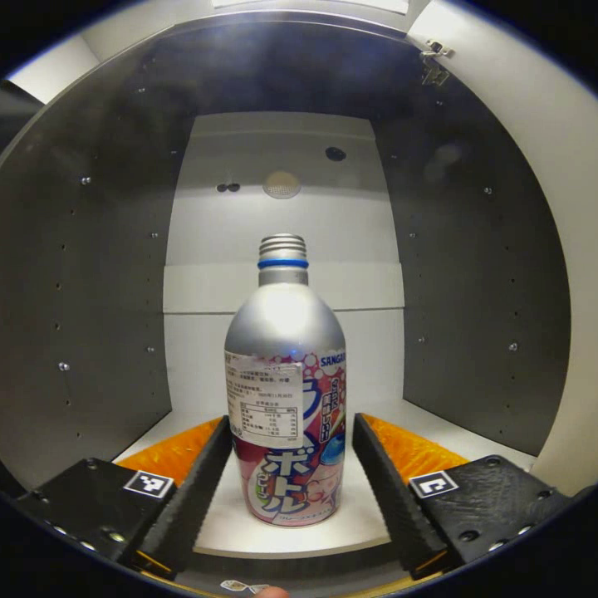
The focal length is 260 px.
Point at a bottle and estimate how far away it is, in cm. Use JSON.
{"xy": [286, 345], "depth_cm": 10.6}
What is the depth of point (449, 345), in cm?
25.4
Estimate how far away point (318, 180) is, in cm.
37.3
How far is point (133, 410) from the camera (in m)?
0.212
